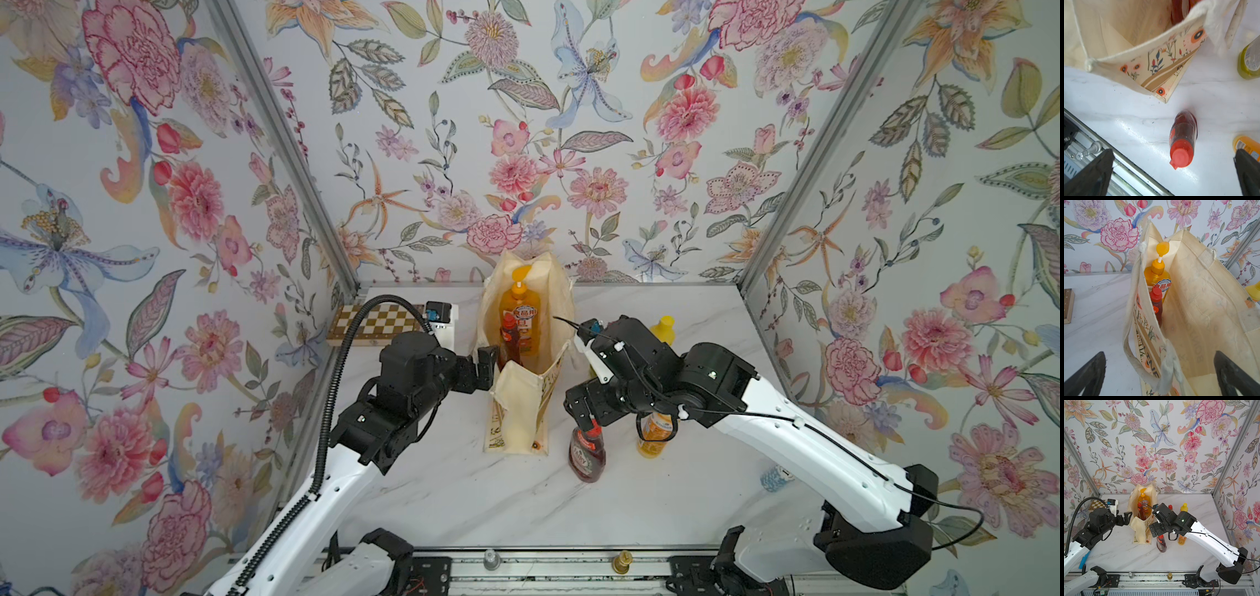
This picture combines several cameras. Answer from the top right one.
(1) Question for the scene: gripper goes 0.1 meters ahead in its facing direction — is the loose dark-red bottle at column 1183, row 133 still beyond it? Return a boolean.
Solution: false
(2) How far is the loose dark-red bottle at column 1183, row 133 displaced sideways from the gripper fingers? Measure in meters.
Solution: right: 0.013
